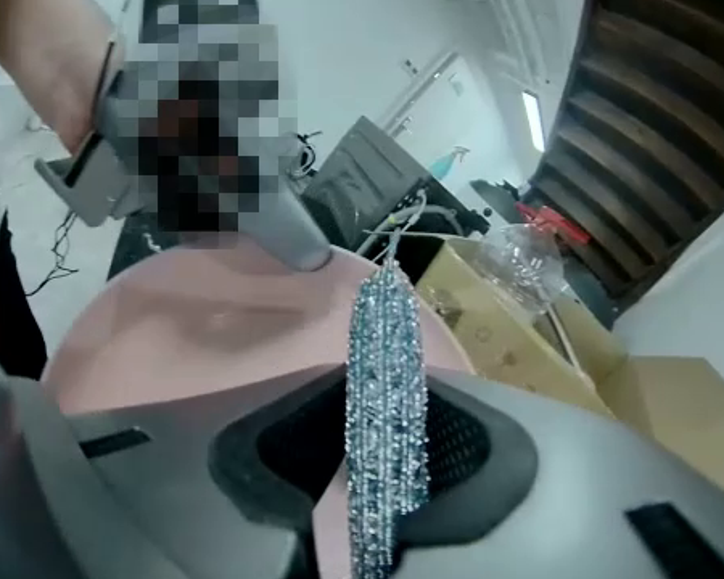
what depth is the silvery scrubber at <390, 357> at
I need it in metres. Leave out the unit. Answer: 0.081
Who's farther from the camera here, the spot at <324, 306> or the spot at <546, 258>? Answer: spot at <546, 258>
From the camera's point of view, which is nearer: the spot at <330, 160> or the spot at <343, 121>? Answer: spot at <330, 160>
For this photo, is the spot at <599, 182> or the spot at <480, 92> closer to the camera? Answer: spot at <599, 182>
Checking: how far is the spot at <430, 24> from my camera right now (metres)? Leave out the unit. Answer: 1.353
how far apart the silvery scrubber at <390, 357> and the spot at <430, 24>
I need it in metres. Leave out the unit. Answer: 2.750
